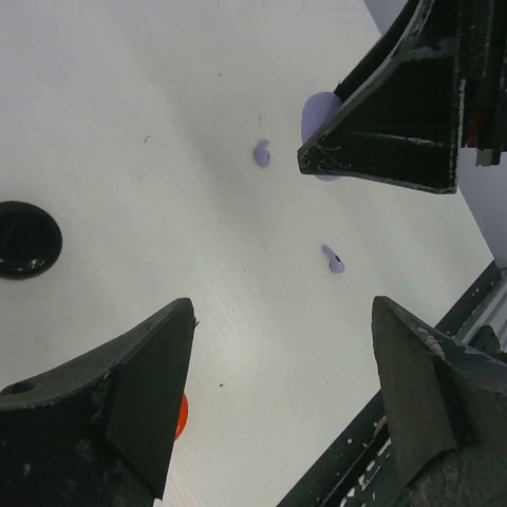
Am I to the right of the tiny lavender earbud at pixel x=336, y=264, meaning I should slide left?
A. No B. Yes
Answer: A
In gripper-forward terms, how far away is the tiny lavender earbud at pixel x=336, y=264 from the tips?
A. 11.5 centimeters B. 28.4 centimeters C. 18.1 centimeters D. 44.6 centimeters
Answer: C
